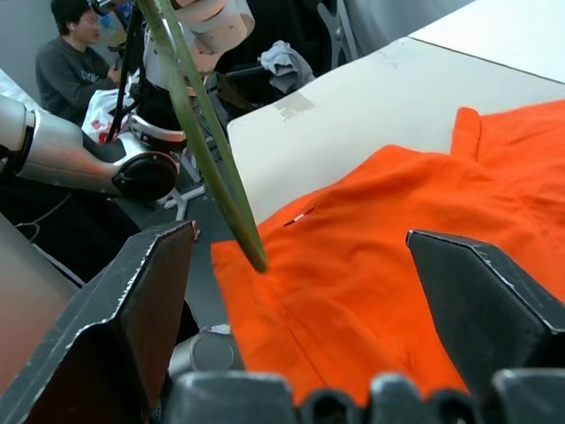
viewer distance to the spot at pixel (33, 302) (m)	0.239
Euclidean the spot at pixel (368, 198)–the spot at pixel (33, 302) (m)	0.290
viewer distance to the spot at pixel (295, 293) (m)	0.290
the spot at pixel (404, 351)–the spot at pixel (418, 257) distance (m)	0.150
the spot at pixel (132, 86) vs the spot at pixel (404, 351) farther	spot at pixel (132, 86)
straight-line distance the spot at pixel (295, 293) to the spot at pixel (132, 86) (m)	0.252
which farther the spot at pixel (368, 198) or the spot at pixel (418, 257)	spot at pixel (368, 198)
